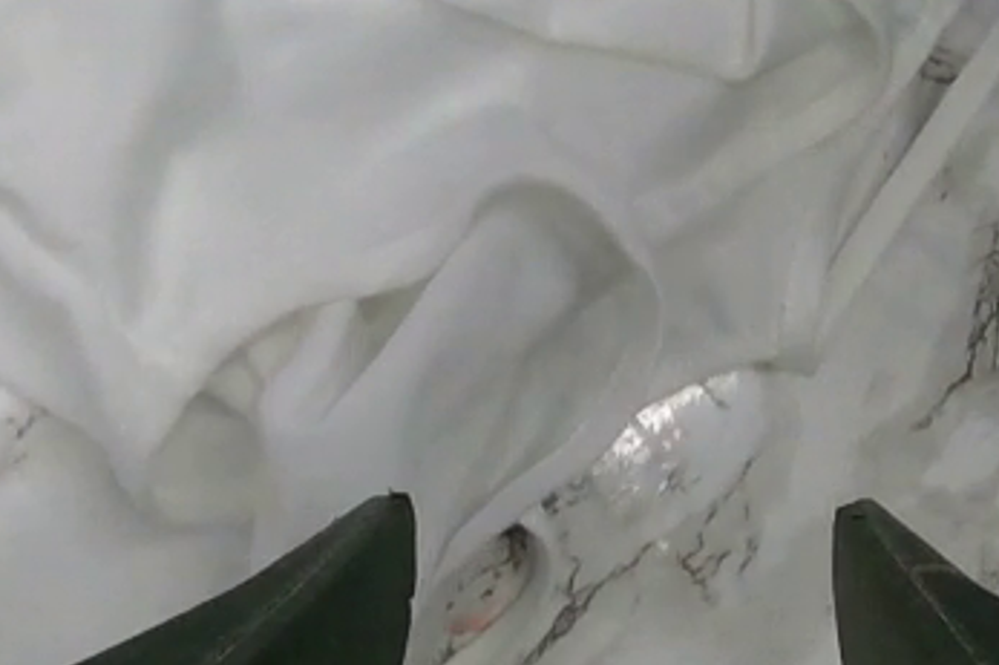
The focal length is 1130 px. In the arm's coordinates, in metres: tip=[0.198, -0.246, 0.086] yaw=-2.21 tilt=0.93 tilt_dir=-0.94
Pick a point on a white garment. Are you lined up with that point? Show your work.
White garment: pixel (346, 82)
Spot straight below the gripper: (502, 483)
Gap right in the picture ≈ -0.028 m
Gap up in the picture ≈ 0.074 m
Picture right, in the arm's axes = (cos(yaw), sin(yaw)) = (cos(-2.21), sin(-2.21)) = (-0.597, -0.803)
Picture up, in the arm's axes = (-sin(yaw), cos(yaw)) = (0.803, -0.597)
Move = gap right × picture right + gap up × picture up = -0.028 × (-0.597, -0.803) + 0.074 × (0.803, -0.597) = (0.076, -0.022) m
Goal = tip + move = (0.198, -0.246) + (0.076, -0.022) = (0.274, -0.268) m
Distance to move = √(0.076² + (-0.022)²) = 0.079 m
Lined up (within 0.02 m)? 0.079 ≥ 0.02, so no
